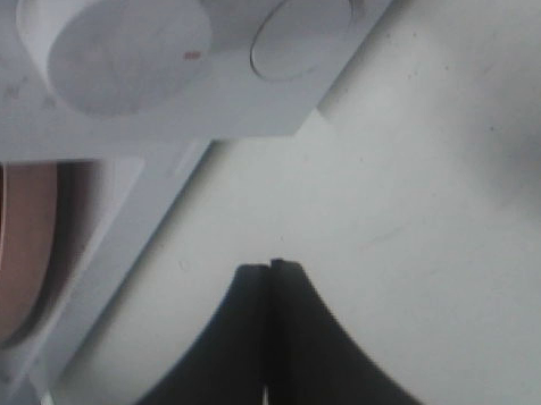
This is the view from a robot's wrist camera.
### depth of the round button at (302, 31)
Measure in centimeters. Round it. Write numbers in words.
Sixteen centimetres.

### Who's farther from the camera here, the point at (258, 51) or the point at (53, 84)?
The point at (258, 51).

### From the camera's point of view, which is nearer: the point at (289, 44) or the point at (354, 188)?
The point at (289, 44).

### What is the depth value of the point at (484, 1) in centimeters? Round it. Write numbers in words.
Seventeen centimetres.

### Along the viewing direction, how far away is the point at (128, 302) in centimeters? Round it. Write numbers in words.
Thirty-five centimetres.

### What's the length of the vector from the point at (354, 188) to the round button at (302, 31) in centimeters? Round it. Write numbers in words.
Seven centimetres.

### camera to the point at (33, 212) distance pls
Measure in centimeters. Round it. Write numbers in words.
Twenty-five centimetres.

